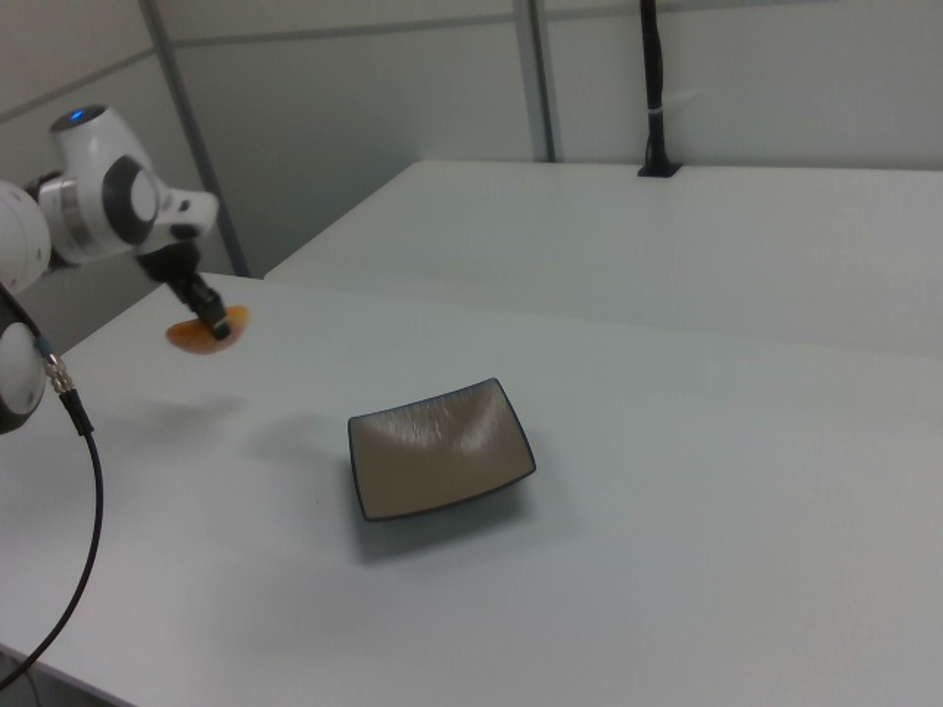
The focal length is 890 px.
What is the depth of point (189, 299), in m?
1.20
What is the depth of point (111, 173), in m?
0.98
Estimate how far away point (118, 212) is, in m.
0.97
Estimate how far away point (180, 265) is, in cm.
114.7
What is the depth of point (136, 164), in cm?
102.3
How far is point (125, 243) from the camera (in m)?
1.00
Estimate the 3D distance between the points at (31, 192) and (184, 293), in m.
0.25
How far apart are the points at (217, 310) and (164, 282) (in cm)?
7.6
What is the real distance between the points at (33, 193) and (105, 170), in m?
0.08
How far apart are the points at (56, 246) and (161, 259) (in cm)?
16.1
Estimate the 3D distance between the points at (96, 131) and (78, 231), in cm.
11.9
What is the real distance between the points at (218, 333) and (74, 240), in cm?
29.5
